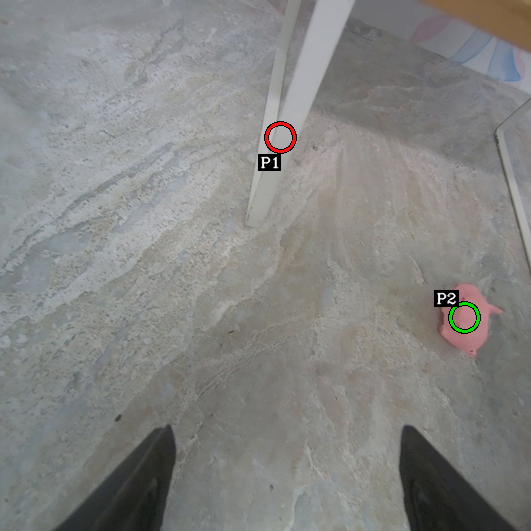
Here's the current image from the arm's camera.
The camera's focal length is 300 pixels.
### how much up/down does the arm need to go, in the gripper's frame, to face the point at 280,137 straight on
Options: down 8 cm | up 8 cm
up 8 cm

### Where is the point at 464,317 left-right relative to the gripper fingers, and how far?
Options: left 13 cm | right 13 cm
right 13 cm

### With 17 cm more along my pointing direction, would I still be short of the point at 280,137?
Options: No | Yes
No

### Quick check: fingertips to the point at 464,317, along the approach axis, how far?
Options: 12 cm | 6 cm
12 cm

